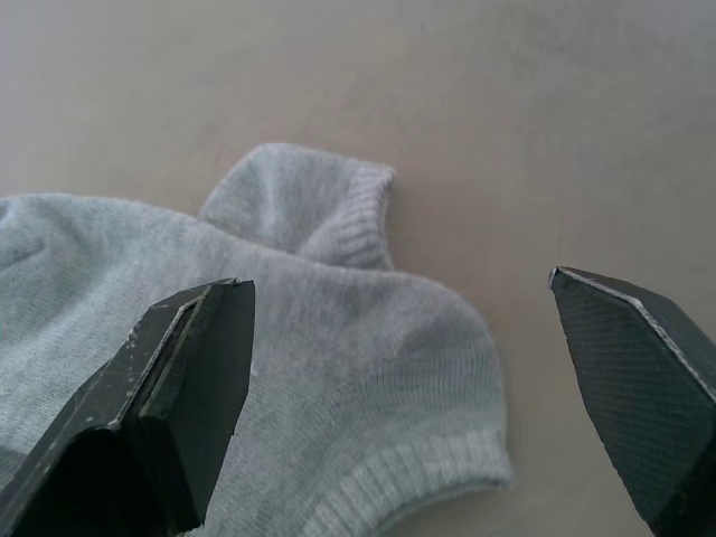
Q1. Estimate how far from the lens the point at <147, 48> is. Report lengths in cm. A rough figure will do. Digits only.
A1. 20

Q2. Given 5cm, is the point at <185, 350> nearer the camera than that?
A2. No

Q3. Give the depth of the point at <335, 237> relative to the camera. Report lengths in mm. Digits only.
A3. 146

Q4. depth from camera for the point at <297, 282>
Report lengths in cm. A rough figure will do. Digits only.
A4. 14

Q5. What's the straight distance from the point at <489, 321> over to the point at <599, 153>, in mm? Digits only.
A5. 80

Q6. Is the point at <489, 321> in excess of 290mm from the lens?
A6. No

